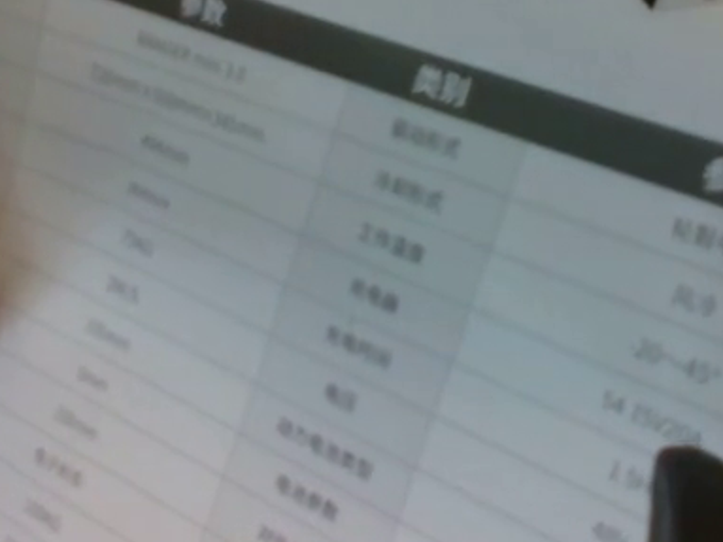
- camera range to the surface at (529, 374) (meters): 0.167
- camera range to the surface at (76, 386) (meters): 0.209
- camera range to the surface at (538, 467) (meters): 0.166
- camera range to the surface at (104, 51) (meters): 0.208
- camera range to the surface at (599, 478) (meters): 0.161
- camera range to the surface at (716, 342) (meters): 0.154
